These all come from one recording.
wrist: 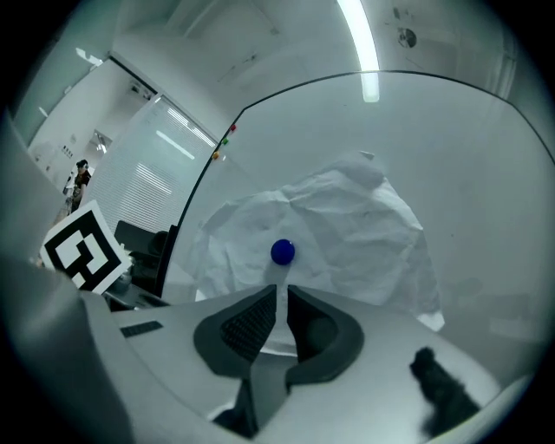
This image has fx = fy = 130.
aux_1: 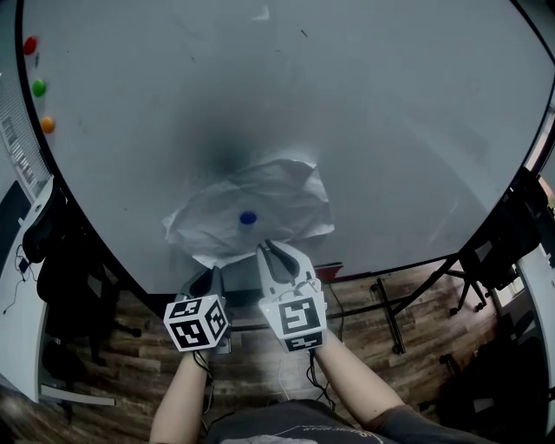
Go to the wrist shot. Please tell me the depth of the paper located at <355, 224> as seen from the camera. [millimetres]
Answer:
122
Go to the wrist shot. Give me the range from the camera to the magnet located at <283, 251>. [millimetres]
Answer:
143
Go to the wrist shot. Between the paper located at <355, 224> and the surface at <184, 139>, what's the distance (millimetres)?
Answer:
1977
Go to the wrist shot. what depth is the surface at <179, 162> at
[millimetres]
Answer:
1275
